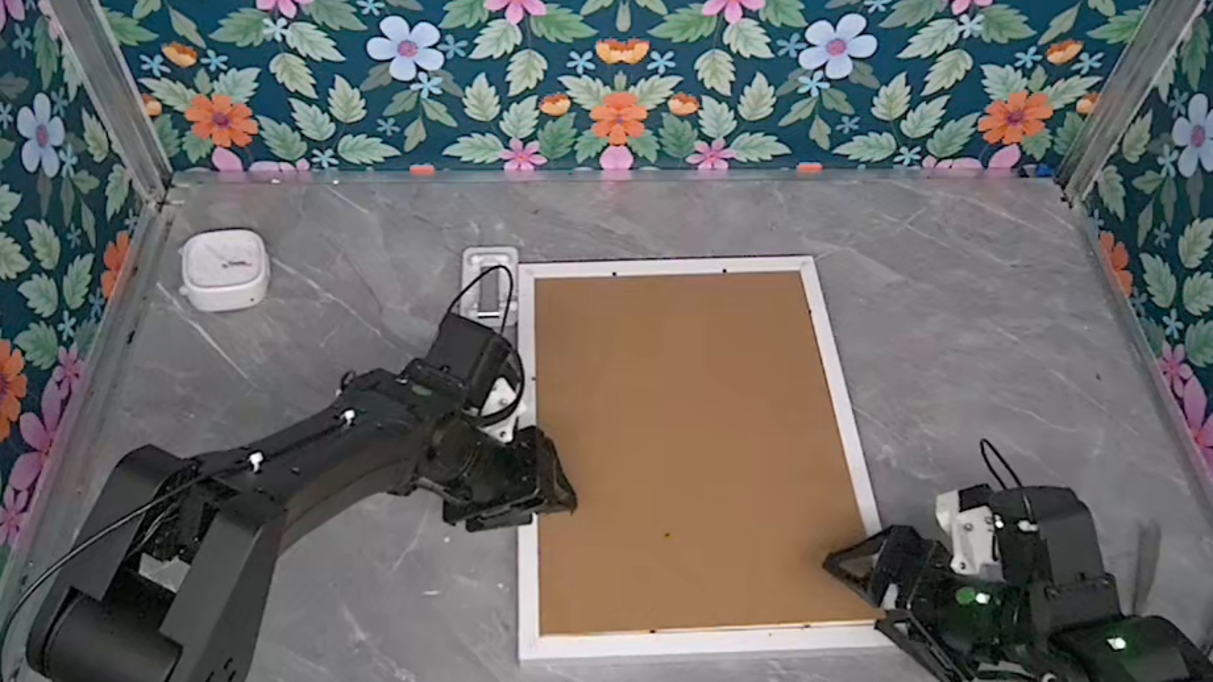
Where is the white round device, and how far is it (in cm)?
(220, 269), 108.9 cm
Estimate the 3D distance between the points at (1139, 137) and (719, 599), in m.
0.761
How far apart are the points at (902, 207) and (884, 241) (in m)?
0.073
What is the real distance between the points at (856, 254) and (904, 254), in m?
0.056
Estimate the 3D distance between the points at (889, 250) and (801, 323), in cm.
17.3
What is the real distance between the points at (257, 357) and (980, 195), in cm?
89.4
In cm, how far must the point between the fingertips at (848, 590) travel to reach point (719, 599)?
11.2
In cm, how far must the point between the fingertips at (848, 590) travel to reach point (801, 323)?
31.6
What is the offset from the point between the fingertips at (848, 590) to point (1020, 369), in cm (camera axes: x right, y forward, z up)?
24.9, 21.5, 16.9
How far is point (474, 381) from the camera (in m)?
0.773
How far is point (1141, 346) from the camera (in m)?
1.117
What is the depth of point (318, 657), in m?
0.857
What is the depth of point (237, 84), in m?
1.153
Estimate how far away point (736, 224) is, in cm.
118.9
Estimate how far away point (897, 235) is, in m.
1.165
